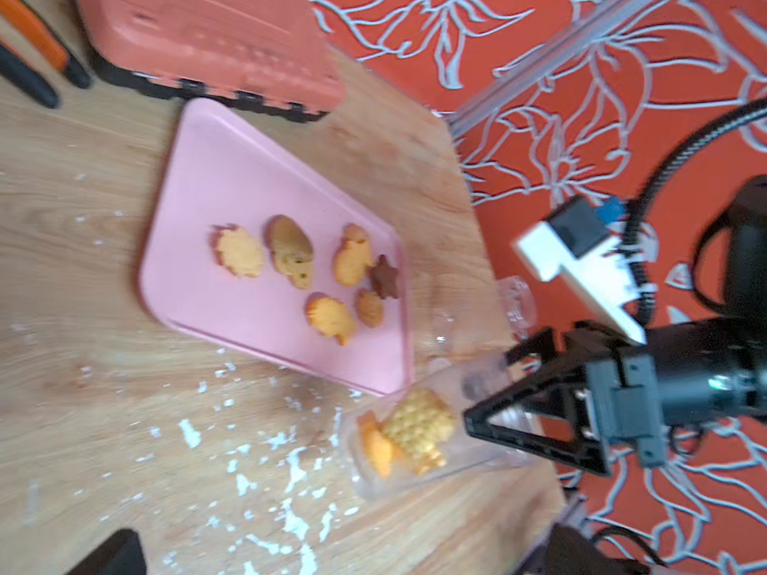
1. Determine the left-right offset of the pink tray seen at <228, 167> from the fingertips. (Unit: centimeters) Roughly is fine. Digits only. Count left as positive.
11
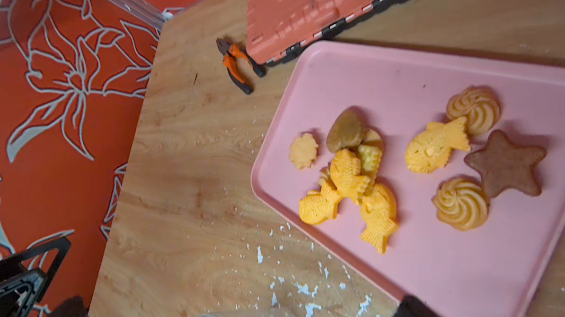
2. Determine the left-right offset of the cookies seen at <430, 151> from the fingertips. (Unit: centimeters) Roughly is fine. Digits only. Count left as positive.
-17
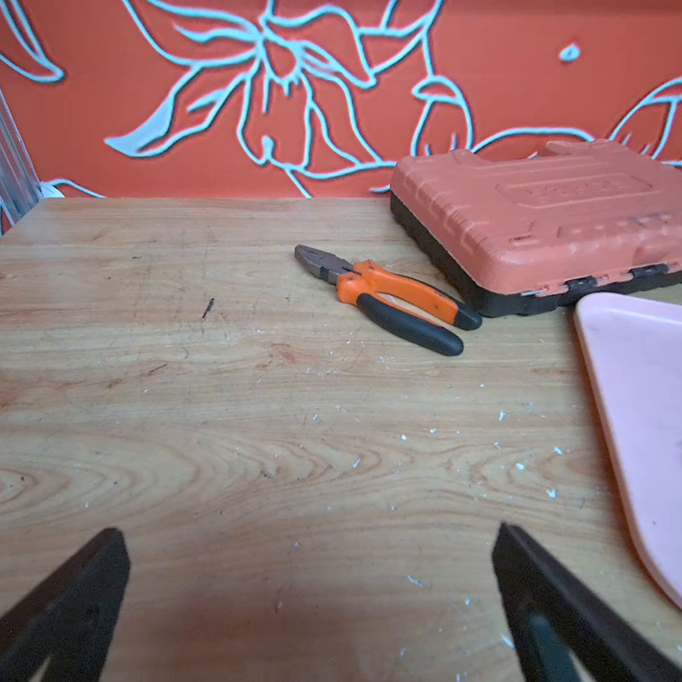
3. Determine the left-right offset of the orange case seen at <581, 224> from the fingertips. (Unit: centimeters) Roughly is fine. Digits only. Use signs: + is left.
-21
